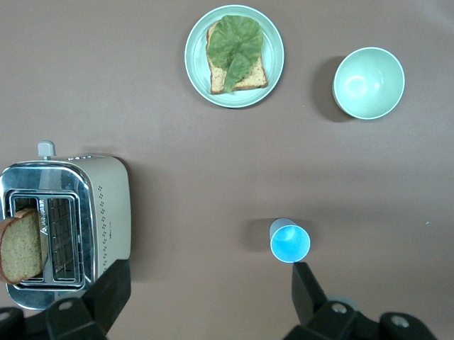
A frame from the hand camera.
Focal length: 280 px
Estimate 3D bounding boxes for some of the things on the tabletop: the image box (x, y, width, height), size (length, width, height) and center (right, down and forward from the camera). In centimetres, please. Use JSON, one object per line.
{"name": "mint green bowl", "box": [333, 47, 72, 73], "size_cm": [13.0, 12.7, 4.5], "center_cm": [27.9, -17.2, 55.1]}

